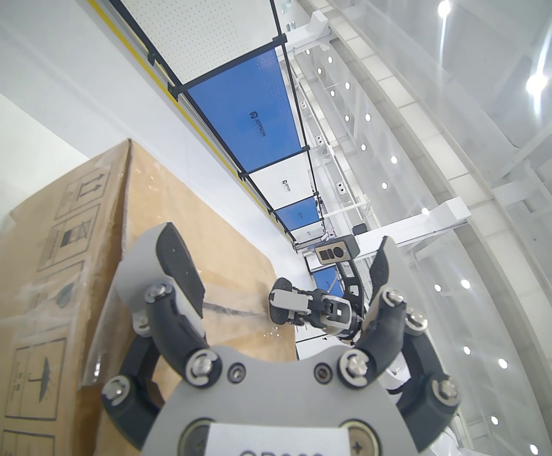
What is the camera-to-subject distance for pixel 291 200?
3.950 m

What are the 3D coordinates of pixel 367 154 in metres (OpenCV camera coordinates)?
(3.306, -2.741, 7.667)

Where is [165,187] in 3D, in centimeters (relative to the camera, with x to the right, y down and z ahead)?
(-9.6, -3.4, 17.2)

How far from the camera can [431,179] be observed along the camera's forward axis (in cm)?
594.2

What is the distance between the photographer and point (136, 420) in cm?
6.1

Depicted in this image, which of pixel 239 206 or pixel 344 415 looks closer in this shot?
pixel 344 415

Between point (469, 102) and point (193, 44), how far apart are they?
5842 mm

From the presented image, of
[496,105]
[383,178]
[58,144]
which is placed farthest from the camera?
[383,178]

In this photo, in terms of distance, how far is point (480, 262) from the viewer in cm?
474.8

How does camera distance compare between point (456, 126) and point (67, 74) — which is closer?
point (67, 74)

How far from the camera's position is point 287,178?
132.87 inches

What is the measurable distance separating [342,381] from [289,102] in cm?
260.5

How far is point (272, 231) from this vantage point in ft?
12.921

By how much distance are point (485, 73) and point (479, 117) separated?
92.6 cm

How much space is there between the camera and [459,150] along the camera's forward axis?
508.9cm

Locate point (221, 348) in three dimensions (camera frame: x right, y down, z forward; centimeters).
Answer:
(-1.9, 4.0, 6.7)

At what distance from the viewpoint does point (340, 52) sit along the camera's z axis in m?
7.119

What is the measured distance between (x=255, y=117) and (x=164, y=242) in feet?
8.528

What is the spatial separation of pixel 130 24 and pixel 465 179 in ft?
22.482

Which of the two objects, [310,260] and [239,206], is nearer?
[239,206]

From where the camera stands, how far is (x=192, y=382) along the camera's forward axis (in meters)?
0.055

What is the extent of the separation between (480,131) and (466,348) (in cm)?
581.9

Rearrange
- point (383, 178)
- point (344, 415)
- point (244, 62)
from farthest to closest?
point (383, 178)
point (244, 62)
point (344, 415)
